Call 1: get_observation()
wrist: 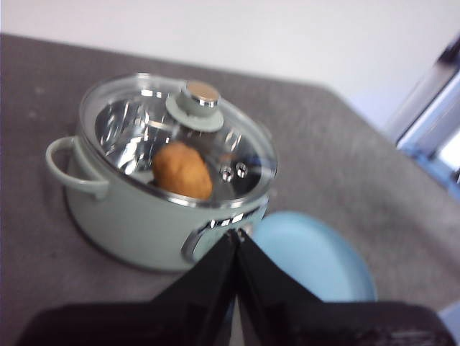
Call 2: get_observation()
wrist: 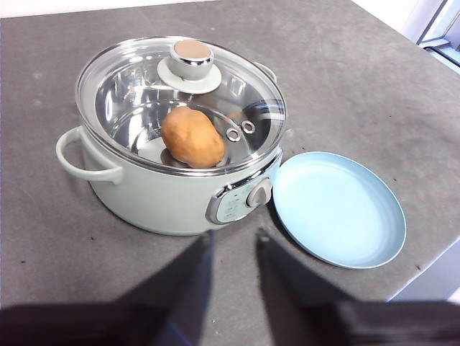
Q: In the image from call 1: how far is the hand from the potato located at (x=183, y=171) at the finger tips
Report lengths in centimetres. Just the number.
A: 26.7
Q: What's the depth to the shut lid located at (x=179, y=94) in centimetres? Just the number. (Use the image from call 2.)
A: 35.8
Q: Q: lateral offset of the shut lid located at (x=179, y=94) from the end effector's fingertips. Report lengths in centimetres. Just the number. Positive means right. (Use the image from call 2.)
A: -6.1
